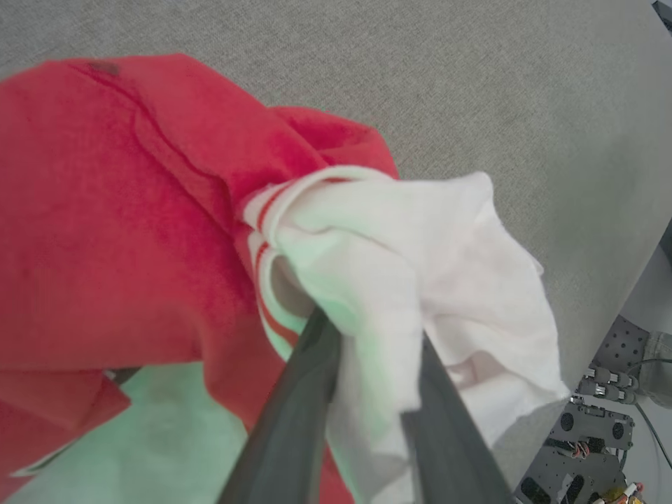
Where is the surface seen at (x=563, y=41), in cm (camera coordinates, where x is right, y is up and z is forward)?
(16.7, 15.6, 23.0)

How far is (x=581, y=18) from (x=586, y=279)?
206mm

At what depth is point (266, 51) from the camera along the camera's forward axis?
167 millimetres

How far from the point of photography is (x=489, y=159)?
0.646ft

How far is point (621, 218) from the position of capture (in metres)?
0.232

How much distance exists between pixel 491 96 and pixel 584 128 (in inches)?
3.40

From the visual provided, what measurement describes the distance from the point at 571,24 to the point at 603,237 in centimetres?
16.5

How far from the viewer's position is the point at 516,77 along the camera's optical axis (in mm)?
211

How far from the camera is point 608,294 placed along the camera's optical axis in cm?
22.4

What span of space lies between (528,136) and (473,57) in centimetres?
6.1

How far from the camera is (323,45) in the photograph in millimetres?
175

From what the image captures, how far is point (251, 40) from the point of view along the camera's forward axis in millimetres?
166

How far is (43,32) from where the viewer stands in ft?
0.485

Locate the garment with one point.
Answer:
(97, 223)

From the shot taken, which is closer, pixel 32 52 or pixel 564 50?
pixel 32 52

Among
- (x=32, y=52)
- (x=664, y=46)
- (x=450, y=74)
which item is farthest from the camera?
(x=664, y=46)

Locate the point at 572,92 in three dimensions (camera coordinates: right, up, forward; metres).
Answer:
(0.170, 0.115, 0.227)

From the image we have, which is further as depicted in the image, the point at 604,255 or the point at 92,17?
the point at 604,255
